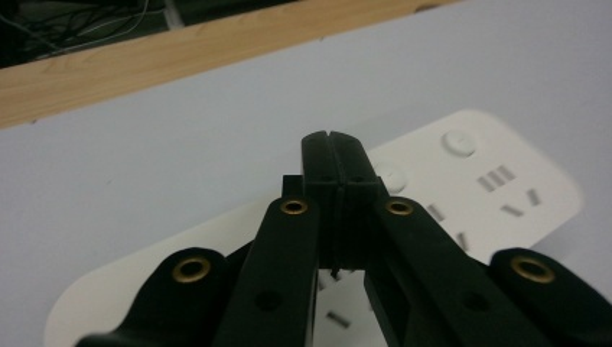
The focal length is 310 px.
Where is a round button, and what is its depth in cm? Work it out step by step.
Location: (458, 140)
Opposite edges: (443, 135), (474, 151)
Apparent size = sqrt((474 - 443)^2 + (151 - 135)^2) = 35 px
Physical size ≈ 1.5 cm
Depth = focal length * physical size / apparent size = 310 * 1.5 / 35 = 13.3 cm
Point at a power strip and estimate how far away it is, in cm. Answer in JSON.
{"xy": [500, 197], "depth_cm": 13.2}
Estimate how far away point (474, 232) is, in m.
0.121
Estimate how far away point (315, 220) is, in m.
0.069
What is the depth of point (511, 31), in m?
0.273
